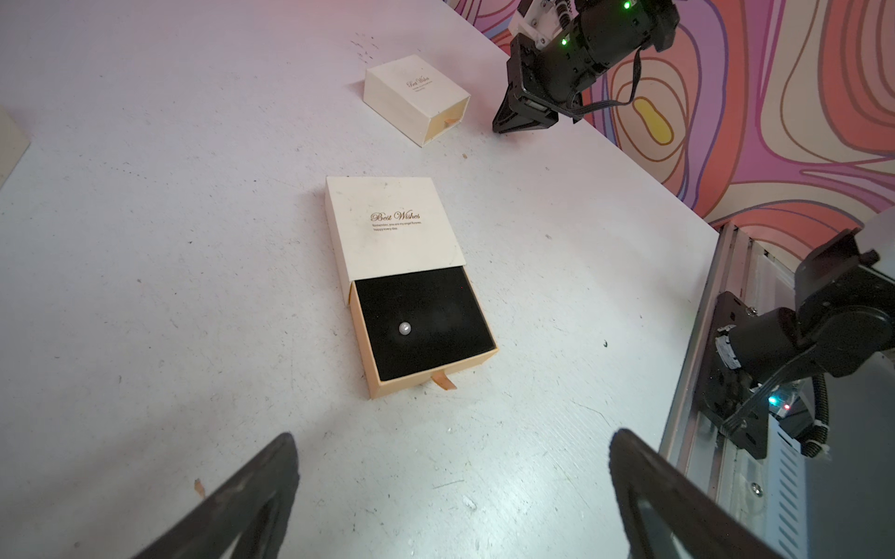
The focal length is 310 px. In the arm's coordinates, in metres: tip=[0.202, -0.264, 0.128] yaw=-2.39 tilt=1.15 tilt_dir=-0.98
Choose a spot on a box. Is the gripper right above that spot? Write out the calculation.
Box: at (411, 94)
Going straight down, the gripper lands at: (380, 488)
Error right in the picture ≈ -0.019 m (measured parallel to the ground, though from here the point appears right of the landing spot)
Error up in the picture ≈ 0.340 m
Picture right, in the arm's axes = (cos(yaw), sin(yaw)) = (cos(-2.39), sin(-2.39)) = (-0.731, -0.683)
Picture up, in the arm's axes = (-sin(yaw), cos(yaw)) = (0.683, -0.731)
Move = error right × picture right + error up × picture up = -0.019 × (-0.731, -0.683) + 0.340 × (0.683, -0.731) = (0.246, -0.236) m
New position = tip + move = (0.202, -0.264) + (0.246, -0.236) = (0.448, -0.500) m
Length of the move = √(0.246² + (-0.236)²) = 0.341 m
Lined up (within 0.02 m)? 0.341 ≥ 0.02, so no
